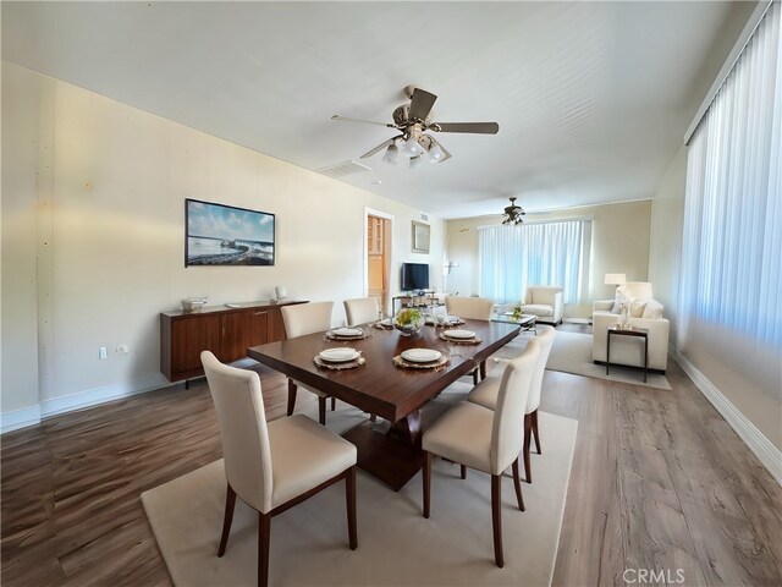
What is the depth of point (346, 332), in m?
2.140
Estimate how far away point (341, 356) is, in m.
1.562
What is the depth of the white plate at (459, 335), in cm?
203.7
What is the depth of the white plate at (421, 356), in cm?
157.4
